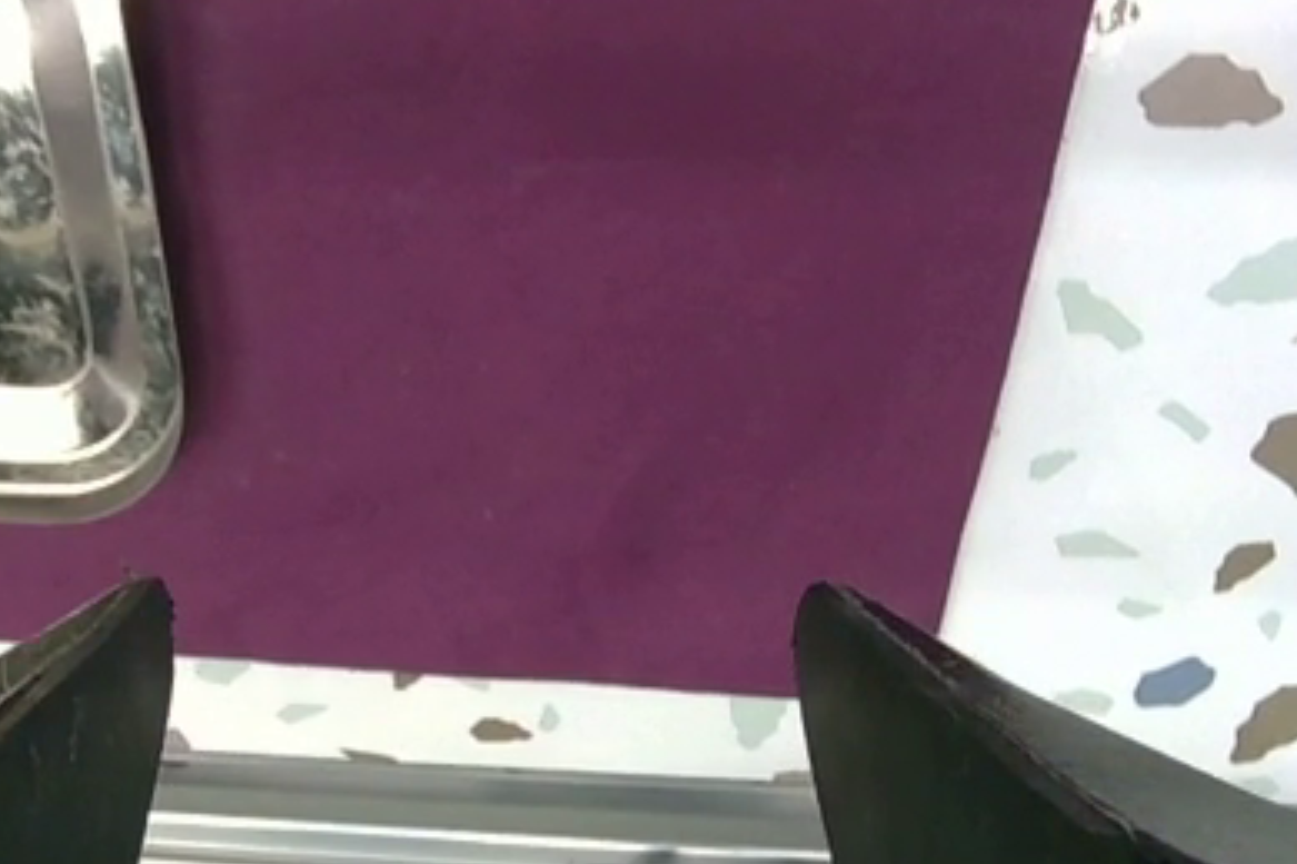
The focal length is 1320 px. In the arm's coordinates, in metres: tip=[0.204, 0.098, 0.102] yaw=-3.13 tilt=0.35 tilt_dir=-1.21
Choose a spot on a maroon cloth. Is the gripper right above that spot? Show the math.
Maroon cloth: pixel (611, 11)
Going straight down, the gripper lands at: (550, 283)
Error right in the picture ≈ 0.009 m
Error up in the picture ≈ 0.046 m
Picture right, in the arm's axes = (cos(yaw), sin(yaw)) = (cos(-3.13), sin(-3.13)) = (-1.000, -0.012)
Picture up, in the arm's axes = (-sin(yaw), cos(yaw)) = (0.012, -1.000)
Move = error right × picture right + error up × picture up = 0.009 × (-1.000, -0.012) + 0.046 × (0.012, -1.000) = (-0.008, -0.046) m
Goal = tip + move = (0.204, 0.098) + (-0.008, -0.046) = (0.196, 0.052) m
Length of the move = √((-0.008)² + (-0.046)²) = 0.047 m
Lined up (within 0.02 m)? 0.047 ≥ 0.02, so no
